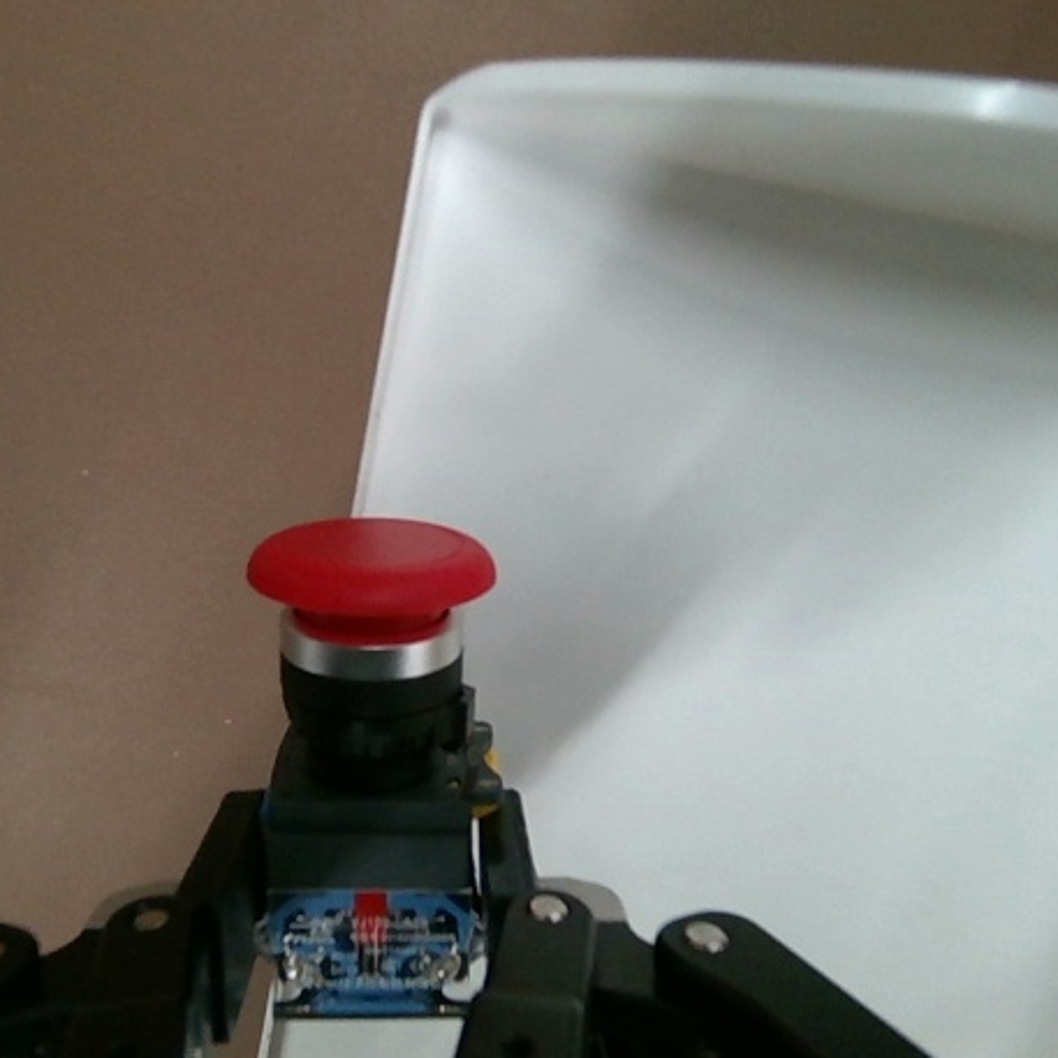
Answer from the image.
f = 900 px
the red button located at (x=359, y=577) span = 3.8 cm.
